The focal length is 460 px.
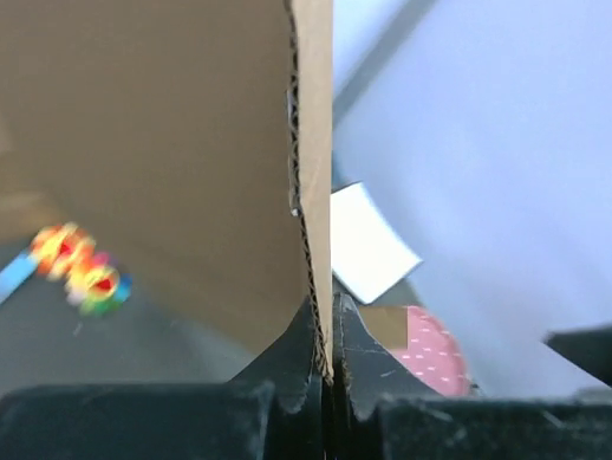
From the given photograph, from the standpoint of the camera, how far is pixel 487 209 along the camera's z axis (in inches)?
32.38

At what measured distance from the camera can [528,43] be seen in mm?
736

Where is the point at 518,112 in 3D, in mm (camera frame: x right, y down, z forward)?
(356, -196, 761)

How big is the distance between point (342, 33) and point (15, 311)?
0.691 meters

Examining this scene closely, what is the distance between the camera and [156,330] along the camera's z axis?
0.592 m

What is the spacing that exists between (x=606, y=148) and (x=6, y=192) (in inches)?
31.46

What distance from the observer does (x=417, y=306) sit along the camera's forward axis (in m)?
0.845

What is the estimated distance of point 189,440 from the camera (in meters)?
0.032

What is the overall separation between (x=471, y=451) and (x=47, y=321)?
59.6 cm

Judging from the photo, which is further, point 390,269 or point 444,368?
point 390,269

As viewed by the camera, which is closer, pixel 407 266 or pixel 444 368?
pixel 444 368

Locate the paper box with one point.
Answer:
(156, 138)

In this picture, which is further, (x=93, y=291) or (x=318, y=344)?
(x=93, y=291)

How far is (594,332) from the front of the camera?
0.403 meters

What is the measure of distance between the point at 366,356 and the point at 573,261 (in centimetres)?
76.1

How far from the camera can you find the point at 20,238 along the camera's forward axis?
0.569 meters

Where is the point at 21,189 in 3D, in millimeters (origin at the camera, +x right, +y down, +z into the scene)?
(-319, -45, 531)

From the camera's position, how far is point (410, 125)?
0.922 metres
